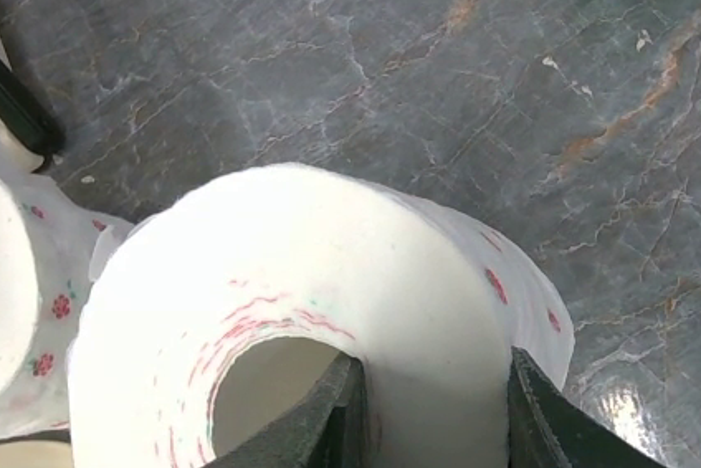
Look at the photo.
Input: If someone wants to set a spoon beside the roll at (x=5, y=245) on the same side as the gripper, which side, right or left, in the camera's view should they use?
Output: Right.
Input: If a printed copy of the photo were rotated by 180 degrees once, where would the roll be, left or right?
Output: Right.
